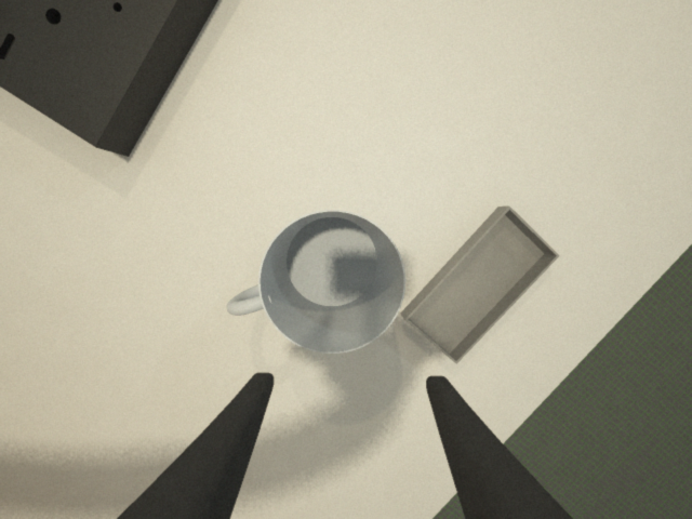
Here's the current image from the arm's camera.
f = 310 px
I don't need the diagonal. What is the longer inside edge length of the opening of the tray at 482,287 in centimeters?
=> 13.0
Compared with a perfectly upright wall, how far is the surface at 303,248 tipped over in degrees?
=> 90
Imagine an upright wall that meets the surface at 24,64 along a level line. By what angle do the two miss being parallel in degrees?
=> 90
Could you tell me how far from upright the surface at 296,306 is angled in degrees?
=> 3
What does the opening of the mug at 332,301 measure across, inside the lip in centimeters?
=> 9.1
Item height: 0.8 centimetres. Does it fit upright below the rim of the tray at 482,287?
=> Yes.
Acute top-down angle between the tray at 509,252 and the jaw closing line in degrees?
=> 49
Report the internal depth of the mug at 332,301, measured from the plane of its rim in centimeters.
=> 8.8
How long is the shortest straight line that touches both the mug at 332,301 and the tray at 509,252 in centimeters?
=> 3.8
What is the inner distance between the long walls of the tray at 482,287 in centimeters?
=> 6.2
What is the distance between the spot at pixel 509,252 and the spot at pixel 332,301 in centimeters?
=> 17.2
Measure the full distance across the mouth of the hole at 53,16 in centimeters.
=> 1.0
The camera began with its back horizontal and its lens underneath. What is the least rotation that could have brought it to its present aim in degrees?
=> 9
